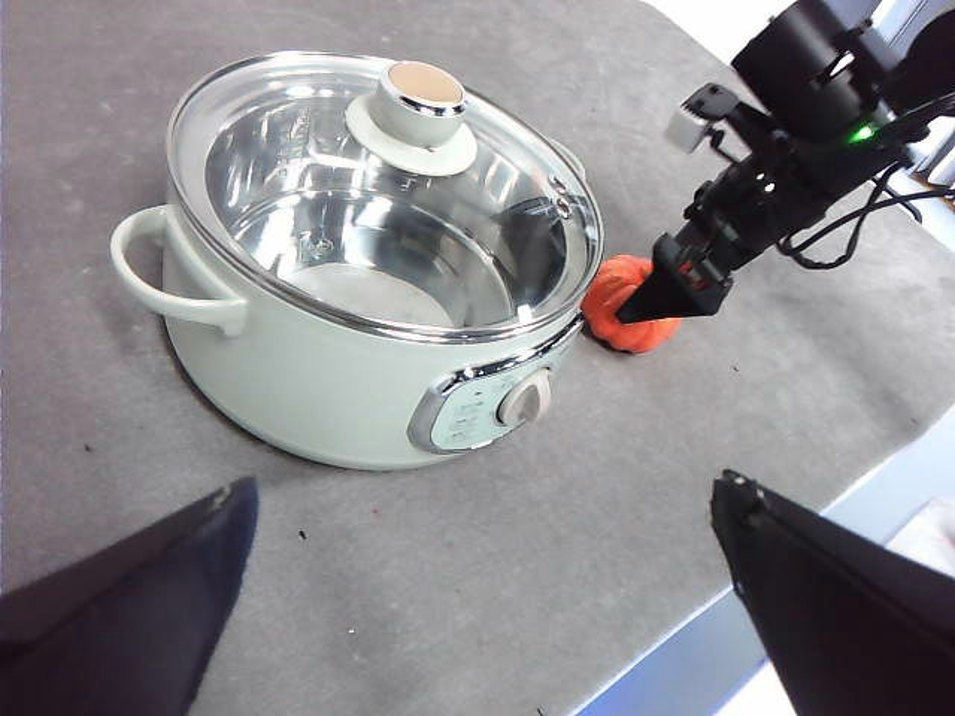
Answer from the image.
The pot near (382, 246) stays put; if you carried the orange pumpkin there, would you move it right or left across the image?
left
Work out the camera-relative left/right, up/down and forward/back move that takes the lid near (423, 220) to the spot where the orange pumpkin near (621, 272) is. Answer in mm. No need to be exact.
153 right, then 33 down, then 38 forward
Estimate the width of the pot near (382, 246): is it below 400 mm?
Yes
